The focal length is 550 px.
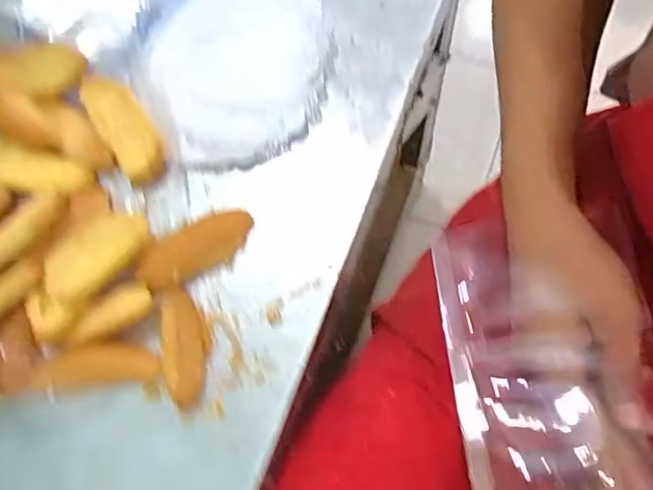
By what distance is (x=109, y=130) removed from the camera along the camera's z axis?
1.417ft

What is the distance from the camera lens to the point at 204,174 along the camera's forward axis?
0.441m

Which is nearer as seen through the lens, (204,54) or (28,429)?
(28,429)

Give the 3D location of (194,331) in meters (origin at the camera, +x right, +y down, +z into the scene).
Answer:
(-0.097, 0.064, 0.402)

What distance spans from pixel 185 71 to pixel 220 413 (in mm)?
279

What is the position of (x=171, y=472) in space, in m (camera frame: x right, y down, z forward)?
(-0.107, 0.158, 0.377)

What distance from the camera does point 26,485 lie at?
37.8cm

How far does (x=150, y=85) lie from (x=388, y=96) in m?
0.200

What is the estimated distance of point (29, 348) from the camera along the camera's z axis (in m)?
0.390

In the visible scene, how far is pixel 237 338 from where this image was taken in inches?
15.86

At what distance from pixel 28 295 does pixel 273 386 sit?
18.8 centimetres

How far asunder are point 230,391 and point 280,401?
0.118ft

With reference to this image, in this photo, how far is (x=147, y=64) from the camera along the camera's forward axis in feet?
1.535

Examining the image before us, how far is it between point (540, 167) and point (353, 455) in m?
0.228

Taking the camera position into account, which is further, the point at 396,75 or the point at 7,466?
the point at 396,75

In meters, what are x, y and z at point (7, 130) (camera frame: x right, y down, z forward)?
(-0.262, -0.094, 0.448)

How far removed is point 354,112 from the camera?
0.464 metres

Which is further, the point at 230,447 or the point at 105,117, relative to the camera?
the point at 105,117

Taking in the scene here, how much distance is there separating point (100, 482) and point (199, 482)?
2.75 inches

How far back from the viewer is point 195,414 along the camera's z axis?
385 mm

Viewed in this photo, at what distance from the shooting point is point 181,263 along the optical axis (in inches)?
16.12
